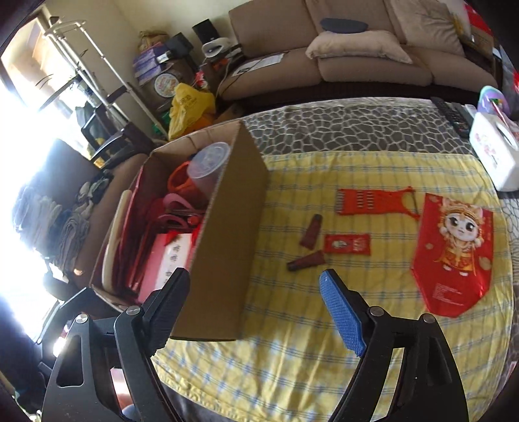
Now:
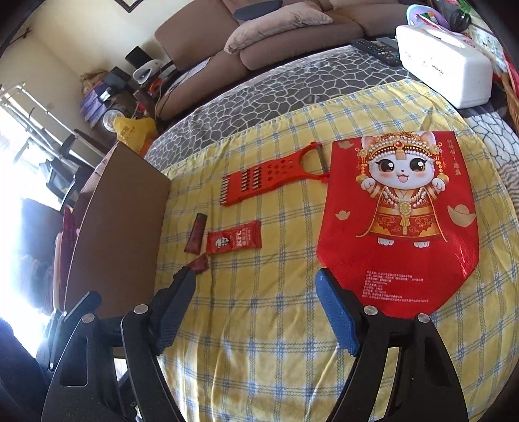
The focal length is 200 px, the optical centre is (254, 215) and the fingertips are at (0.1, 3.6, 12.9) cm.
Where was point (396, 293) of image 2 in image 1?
[448, 298]
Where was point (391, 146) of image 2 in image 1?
[458, 210]
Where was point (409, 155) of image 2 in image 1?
[466, 219]
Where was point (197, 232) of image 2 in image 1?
[314, 230]
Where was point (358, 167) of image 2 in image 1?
[439, 217]
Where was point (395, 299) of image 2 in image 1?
[447, 301]
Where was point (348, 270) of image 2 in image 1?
[427, 280]
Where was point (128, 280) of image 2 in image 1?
[237, 261]
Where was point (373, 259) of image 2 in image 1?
[440, 276]
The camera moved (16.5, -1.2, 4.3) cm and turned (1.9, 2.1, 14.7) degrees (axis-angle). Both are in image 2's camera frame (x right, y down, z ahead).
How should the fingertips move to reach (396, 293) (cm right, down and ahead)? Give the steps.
Same point in image 1: (448, 298)
Lens distortion: too large to triangulate
Depth by eye ≈ 11.4 cm
Right of the camera ≈ 10.7 cm
Down from the camera ≈ 5.9 cm
Offset = (right, down, depth) - fingertips = (10.7, 5.9, 11.4) - (0.1, 3.6, 12.9) = (10.6, 2.3, -1.5) cm
Between the fingers? no
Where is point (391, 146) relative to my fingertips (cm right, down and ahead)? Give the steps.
Same point in image 1: (458, 210)
Lens distortion: too large to triangulate
Depth by eye ≈ 15.9 cm
Right of the camera ≈ 13.9 cm
Down from the camera ≈ -6.9 cm
Offset = (right, down, depth) - fingertips = (13.9, -6.9, 15.9) - (0.1, 3.6, 12.9) = (13.8, -10.5, 3.0) cm
Between the fingers? no
